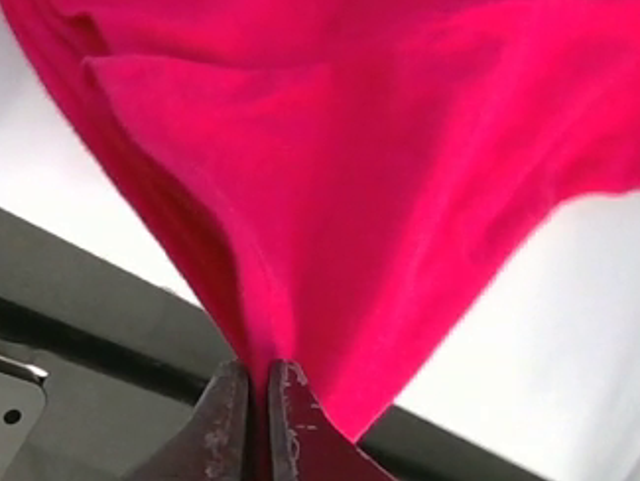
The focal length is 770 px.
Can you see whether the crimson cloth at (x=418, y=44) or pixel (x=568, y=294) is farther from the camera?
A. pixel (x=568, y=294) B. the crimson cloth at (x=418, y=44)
A. pixel (x=568, y=294)
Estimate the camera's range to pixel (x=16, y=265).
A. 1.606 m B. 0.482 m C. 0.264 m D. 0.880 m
C. 0.264 m
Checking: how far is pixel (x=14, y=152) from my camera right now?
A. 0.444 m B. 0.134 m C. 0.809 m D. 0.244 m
D. 0.244 m
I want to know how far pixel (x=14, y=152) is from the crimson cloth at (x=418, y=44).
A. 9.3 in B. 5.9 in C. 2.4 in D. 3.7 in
B. 5.9 in
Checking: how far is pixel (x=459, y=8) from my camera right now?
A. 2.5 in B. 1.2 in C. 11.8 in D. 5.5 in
C. 11.8 in
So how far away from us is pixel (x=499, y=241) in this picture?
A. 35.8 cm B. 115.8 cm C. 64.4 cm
A. 35.8 cm
